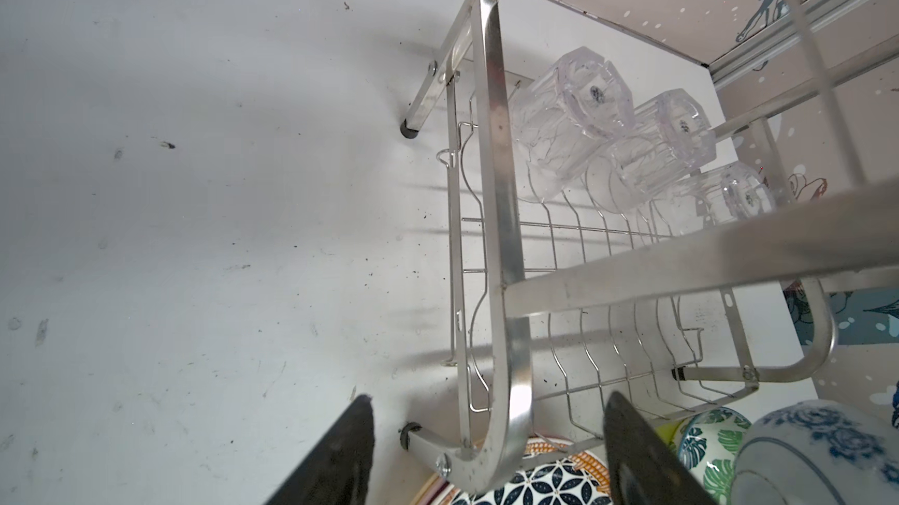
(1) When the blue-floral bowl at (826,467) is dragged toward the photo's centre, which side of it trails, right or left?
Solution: right
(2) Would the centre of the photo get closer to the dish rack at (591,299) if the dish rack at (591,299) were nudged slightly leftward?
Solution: yes
